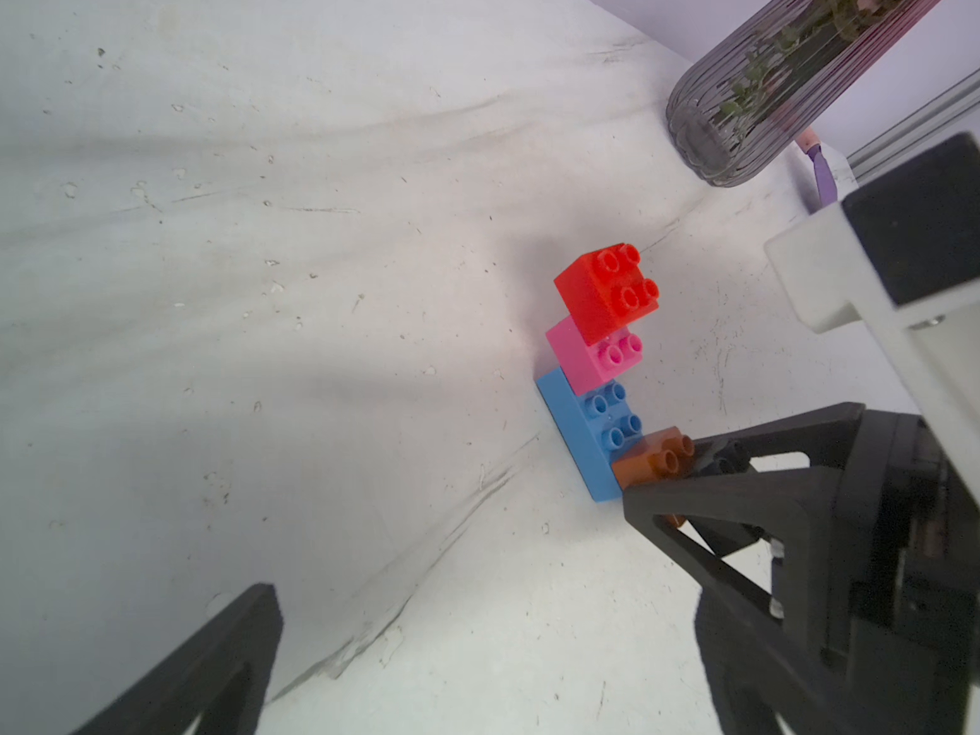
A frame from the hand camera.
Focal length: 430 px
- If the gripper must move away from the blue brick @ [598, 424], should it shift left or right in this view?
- left
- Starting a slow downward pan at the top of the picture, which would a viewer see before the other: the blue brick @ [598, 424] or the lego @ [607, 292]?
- the lego
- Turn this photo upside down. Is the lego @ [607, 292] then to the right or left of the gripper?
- left
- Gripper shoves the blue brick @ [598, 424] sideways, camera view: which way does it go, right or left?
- right
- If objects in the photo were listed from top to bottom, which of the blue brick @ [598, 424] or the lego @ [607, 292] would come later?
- the blue brick
